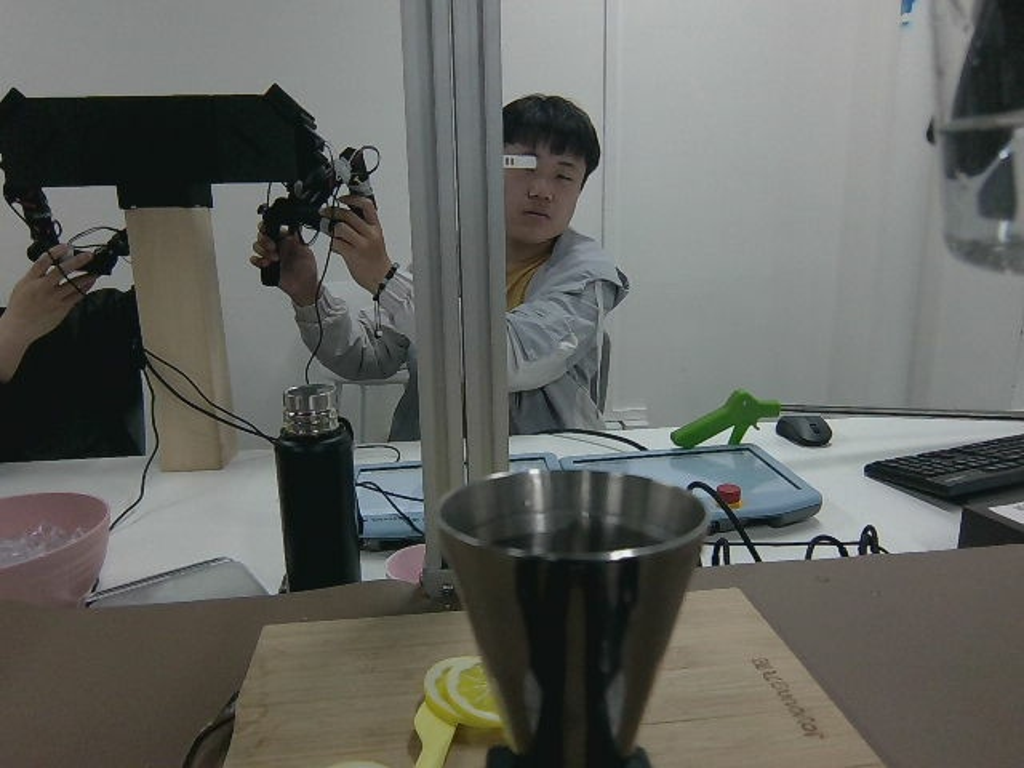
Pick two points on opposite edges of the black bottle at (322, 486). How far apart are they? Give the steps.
Real span ≈ 6.8 cm
Opposite edges: (279, 489), (354, 484)
Span in the image = √((354 - 279)² + (489 - 484)²) = 75 px
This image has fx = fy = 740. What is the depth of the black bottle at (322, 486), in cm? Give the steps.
Depth = focal length · real span / span in the image = 740 · 6.8 / 75 = 67.1 cm
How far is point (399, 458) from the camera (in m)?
1.166
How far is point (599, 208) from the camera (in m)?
2.444
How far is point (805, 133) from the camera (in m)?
2.466
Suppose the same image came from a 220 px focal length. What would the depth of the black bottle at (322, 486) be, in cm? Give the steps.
Depth = focal length · real span / span in the image = 220 · 6.8 / 75 = 19.9 cm
